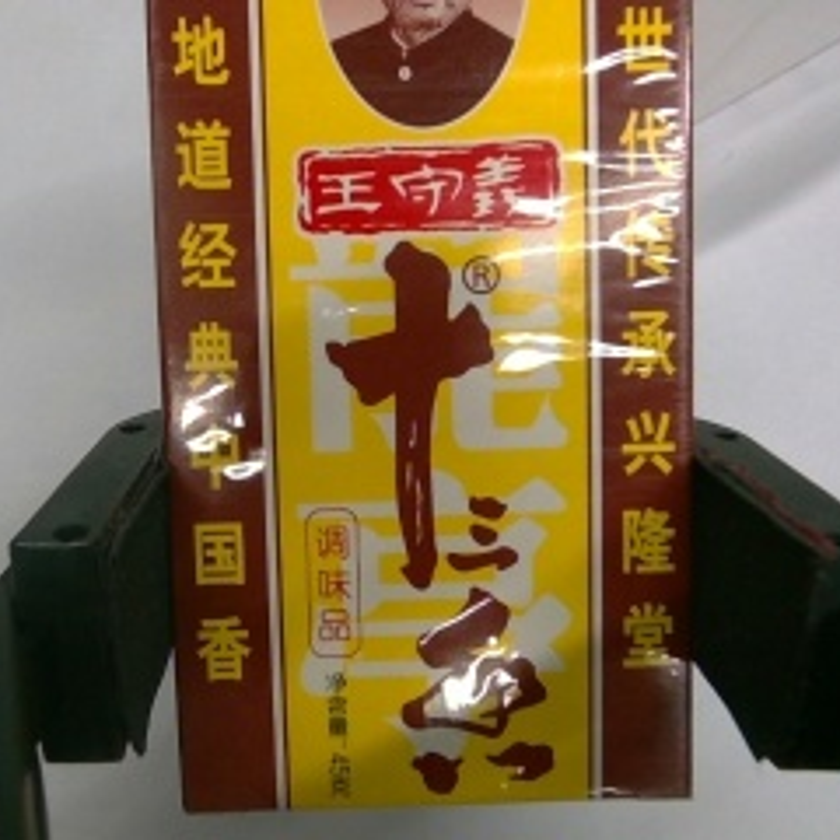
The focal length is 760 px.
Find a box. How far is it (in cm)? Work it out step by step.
Pixel: (425, 152)
Edges: (166, 406), (687, 401)
Apparent span = √((687 − 166)² + (406 − 401)²) = 521 px
Actual span ≈ 5.2 cm
Distance = focal length × actual span / apparent span = 760 × 5.2 / 521 = 7.6 cm
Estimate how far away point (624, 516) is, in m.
0.08
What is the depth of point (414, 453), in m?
0.07
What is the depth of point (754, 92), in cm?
21.0
